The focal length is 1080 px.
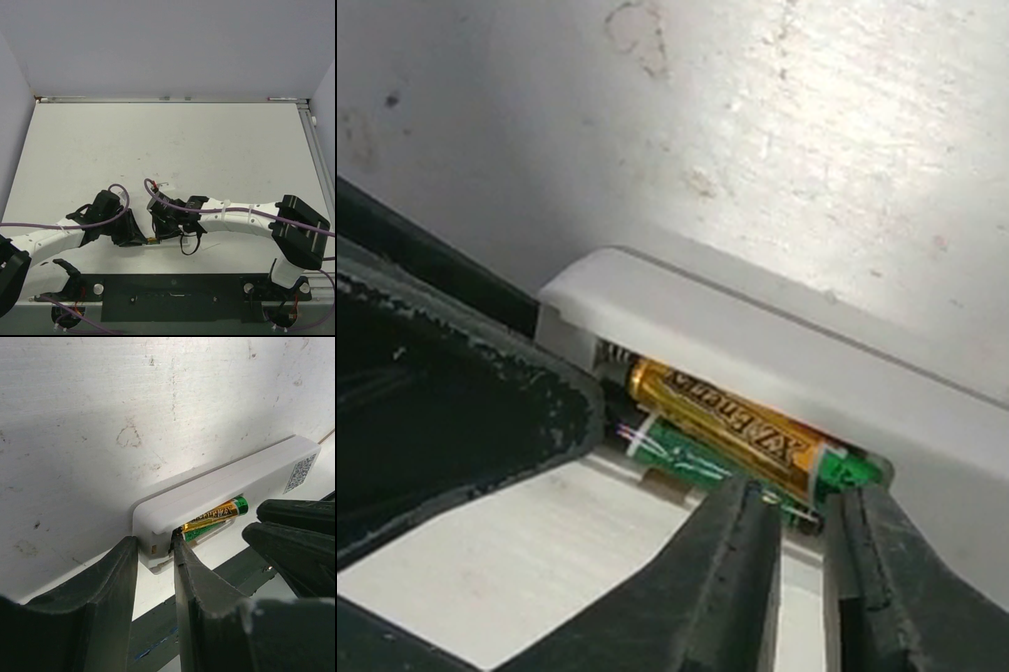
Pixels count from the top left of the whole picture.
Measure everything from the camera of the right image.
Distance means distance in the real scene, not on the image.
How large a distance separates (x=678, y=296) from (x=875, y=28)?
0.170 feet

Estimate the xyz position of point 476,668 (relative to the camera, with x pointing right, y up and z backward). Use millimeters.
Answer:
(-42, -73, -243)

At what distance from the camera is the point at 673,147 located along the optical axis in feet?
0.572

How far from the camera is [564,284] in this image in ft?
0.563

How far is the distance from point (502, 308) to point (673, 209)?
0.032m

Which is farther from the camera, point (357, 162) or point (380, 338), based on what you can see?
point (357, 162)

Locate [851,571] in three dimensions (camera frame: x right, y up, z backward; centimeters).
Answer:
(1.8, -2.4, -10.9)

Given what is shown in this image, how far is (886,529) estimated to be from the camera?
11.7cm

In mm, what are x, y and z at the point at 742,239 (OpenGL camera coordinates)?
(12, 16, -176)

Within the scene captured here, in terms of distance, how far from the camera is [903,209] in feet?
0.533

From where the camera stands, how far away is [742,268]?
0.583ft

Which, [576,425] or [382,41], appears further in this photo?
[382,41]

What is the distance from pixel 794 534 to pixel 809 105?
66 millimetres

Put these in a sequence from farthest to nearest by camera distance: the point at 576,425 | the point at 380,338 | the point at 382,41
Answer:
the point at 382,41 > the point at 576,425 > the point at 380,338

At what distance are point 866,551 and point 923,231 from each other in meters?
0.067

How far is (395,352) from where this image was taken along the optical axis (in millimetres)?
142

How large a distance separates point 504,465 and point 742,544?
0.052 metres

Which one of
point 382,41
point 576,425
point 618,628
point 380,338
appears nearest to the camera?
point 618,628

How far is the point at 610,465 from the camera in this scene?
0.178m

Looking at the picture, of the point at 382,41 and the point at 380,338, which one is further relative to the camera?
the point at 382,41

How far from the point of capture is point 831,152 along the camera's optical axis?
16.4 cm

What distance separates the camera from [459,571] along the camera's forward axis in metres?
0.233

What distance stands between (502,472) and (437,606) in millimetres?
93
